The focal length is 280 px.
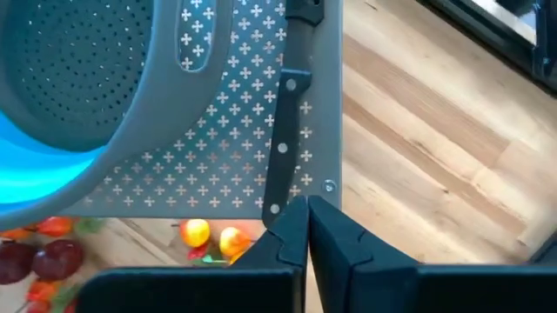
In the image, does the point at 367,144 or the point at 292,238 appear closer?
the point at 292,238

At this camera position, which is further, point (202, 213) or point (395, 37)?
point (395, 37)

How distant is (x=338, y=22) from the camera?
0.18 meters

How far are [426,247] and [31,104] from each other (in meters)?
0.39

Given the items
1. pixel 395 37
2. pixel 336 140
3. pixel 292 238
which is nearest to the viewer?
pixel 292 238

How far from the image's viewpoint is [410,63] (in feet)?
0.99

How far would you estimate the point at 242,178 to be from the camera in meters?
0.19

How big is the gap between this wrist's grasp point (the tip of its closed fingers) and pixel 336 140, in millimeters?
85

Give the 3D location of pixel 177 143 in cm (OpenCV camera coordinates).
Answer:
(-7.4, -1.0, 19.5)

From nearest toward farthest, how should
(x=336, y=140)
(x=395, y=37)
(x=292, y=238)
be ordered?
1. (x=292, y=238)
2. (x=336, y=140)
3. (x=395, y=37)

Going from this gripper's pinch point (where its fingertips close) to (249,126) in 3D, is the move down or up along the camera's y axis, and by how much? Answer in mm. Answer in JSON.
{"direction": "up", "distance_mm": 39}

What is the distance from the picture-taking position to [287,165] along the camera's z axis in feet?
0.61

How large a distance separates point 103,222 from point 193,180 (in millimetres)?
231

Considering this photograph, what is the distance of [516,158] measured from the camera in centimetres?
30.6

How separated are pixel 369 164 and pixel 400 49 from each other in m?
0.13

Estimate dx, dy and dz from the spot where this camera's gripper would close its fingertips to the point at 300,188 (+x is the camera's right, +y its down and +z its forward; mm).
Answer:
(0, 2, 82)

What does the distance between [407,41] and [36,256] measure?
0.48 metres

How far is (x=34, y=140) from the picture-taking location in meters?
0.18

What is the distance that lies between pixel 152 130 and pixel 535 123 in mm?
375

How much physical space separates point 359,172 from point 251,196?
165mm

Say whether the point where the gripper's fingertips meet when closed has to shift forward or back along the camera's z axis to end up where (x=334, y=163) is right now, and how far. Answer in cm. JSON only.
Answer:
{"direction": "forward", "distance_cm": 7.8}

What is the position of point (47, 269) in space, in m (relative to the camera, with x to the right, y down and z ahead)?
(-0.273, 0.129, 0.321)

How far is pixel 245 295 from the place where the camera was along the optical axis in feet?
0.11

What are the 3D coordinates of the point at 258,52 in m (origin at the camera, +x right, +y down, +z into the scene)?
(-0.017, -0.069, 0.184)

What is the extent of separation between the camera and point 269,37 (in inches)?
7.18

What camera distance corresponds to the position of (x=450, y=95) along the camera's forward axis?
30.4 cm

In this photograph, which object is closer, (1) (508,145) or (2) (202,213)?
(2) (202,213)
